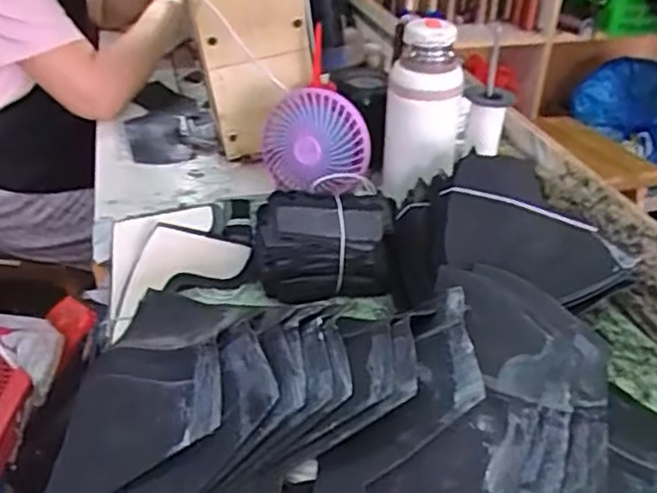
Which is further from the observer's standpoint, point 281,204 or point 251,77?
point 251,77

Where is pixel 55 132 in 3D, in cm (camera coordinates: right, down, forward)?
(-38.1, -16.0, 91.8)

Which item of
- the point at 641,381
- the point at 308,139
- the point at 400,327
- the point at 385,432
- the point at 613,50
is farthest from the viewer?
the point at 613,50

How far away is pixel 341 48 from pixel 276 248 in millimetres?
266

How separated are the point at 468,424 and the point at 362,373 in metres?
0.08

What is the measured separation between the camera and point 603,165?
1.35m

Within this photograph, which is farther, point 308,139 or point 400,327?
point 308,139

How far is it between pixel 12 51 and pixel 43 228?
1.027ft

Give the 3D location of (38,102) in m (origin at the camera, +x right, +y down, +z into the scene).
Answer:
(-0.388, -0.192, 0.879)

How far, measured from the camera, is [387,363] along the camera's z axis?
1.534 feet

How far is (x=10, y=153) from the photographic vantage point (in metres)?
0.94

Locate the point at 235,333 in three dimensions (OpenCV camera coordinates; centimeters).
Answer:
(-7.2, 6.6, 50.3)

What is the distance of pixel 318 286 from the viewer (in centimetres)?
64.7

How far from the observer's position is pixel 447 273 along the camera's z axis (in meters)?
0.58

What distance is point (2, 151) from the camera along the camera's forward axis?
932 millimetres

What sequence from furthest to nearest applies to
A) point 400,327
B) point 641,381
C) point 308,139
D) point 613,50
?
point 613,50
point 308,139
point 641,381
point 400,327

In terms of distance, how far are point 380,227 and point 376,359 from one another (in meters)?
0.19

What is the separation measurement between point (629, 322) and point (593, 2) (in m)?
1.23

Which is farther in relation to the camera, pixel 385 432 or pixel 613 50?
pixel 613 50

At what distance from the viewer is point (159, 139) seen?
2.724 ft

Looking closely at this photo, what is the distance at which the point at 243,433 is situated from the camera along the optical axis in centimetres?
46.3

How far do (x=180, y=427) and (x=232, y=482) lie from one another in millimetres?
59

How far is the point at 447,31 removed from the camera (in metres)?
0.62
